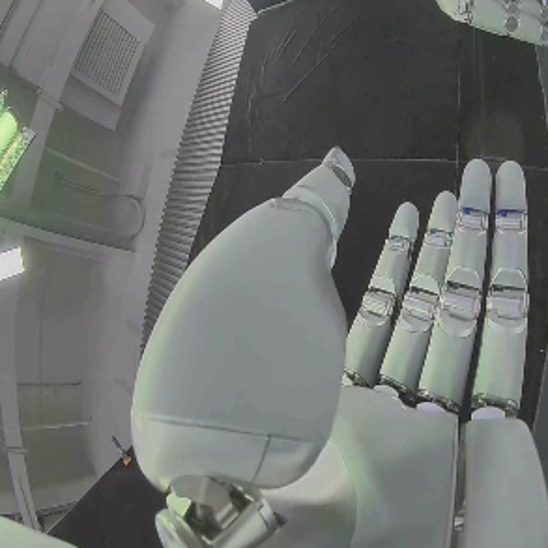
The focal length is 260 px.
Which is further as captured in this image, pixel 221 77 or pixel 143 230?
pixel 143 230

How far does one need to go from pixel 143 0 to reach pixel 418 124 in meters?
2.239

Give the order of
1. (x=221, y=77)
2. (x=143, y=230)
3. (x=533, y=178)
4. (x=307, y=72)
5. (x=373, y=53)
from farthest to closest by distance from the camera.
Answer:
(x=143, y=230), (x=221, y=77), (x=307, y=72), (x=373, y=53), (x=533, y=178)

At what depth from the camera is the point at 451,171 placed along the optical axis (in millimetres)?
580

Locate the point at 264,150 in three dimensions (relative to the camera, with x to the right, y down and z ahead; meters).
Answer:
(-0.049, -0.419, 1.030)

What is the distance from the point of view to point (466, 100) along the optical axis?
548mm

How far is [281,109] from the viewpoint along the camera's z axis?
100.0 centimetres

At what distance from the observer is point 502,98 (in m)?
0.473

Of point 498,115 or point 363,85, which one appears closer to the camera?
point 498,115

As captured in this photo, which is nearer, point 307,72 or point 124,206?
point 307,72

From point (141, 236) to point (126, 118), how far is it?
757 mm

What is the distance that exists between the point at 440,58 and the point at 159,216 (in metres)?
1.683

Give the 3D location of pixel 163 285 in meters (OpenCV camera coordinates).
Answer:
(-0.652, 0.061, 1.444)

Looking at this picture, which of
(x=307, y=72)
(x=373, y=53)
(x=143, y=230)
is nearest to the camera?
(x=373, y=53)

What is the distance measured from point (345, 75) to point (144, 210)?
4.784 feet

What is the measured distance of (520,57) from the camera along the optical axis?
1.374ft

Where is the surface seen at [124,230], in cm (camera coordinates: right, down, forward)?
(-109.5, -22.1, 168.9)

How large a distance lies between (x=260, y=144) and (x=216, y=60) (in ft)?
2.875

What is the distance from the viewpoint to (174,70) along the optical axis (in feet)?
5.392

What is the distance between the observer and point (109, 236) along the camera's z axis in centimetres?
168.6

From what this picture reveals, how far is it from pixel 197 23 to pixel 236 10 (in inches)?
16.74

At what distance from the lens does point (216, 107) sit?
1.342m

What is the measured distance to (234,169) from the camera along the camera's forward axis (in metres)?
1.128
